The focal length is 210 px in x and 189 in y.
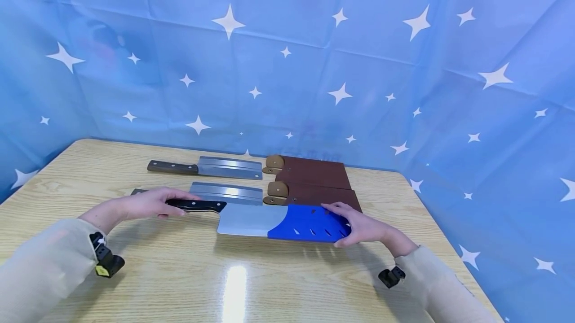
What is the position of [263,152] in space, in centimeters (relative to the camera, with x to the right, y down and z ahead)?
(-5.4, -3.1, 65.4)

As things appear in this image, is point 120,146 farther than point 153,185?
Yes

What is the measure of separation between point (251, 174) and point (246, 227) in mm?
220

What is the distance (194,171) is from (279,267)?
327 mm

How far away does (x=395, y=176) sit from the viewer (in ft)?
2.360

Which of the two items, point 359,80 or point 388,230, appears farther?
point 359,80

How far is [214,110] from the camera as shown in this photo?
55.5 centimetres

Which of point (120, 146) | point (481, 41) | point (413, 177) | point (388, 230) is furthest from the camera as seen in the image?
point (413, 177)

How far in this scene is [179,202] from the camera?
411mm

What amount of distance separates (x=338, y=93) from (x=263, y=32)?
234 millimetres

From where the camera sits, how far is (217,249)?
1.385 ft

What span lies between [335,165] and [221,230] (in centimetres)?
42.3

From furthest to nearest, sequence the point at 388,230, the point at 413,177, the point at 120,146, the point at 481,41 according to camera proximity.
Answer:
the point at 413,177 > the point at 120,146 > the point at 481,41 > the point at 388,230

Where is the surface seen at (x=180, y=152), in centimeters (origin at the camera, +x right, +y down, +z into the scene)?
(-28.4, -2.8, 59.8)

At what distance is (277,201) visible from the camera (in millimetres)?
533

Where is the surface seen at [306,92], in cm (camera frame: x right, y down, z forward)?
(6.2, -19.3, 53.6)

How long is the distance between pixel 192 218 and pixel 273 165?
27.0 centimetres

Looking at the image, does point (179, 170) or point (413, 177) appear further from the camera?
point (413, 177)

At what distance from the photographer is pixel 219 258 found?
41.0cm

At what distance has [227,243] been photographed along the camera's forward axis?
438mm

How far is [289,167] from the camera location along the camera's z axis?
633 millimetres

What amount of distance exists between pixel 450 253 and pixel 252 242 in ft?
1.598

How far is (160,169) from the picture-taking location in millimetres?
526
